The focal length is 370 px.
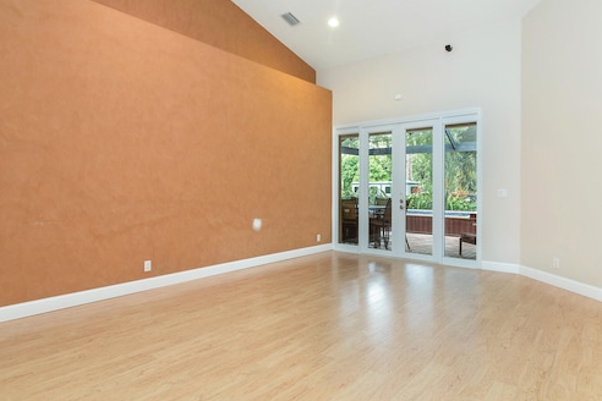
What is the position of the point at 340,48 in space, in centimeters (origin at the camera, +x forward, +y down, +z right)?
(669, -280, 73)

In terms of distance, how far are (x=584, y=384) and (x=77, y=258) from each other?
14.6ft

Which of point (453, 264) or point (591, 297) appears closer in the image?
point (591, 297)

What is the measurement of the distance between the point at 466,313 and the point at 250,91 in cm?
430

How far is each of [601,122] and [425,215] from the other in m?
2.77

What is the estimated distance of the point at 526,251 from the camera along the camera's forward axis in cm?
524

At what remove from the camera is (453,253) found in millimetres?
6020

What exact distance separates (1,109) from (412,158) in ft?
18.4

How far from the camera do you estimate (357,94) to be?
7.05m

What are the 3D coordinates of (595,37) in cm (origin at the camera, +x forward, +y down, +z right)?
(411, -183, 329)

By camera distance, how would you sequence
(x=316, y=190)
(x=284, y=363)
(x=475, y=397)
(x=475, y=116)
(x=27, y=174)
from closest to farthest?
(x=475, y=397)
(x=284, y=363)
(x=27, y=174)
(x=475, y=116)
(x=316, y=190)

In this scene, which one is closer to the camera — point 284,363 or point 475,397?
point 475,397

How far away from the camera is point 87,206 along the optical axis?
3939 mm

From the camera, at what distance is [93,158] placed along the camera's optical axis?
398 cm

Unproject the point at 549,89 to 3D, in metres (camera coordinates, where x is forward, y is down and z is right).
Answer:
(4.77, -1.44, 3.23)

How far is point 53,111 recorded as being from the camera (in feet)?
12.0

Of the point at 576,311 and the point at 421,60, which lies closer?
the point at 576,311

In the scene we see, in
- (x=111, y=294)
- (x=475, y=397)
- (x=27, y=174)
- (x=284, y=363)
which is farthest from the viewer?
(x=111, y=294)

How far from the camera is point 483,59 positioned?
5620 millimetres

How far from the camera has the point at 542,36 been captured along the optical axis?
4.87 m

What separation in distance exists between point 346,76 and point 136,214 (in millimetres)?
4790

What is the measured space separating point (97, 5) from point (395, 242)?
5554mm

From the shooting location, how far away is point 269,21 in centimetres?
626
